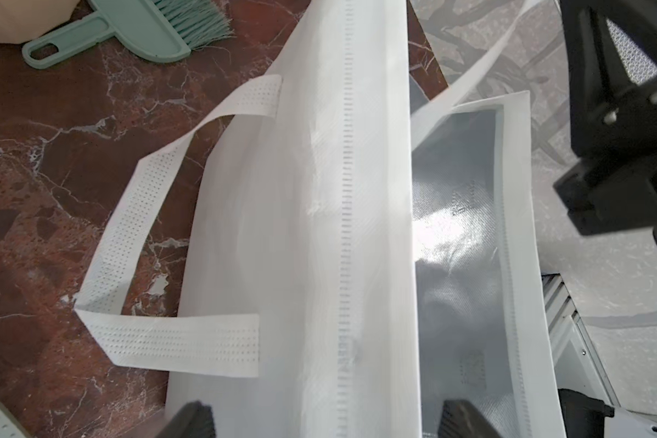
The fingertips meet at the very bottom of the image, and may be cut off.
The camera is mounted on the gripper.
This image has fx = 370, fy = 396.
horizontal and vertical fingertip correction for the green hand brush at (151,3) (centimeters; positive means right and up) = [-18, 10]
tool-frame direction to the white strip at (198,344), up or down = down
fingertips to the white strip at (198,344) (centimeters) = 10
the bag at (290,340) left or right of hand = left
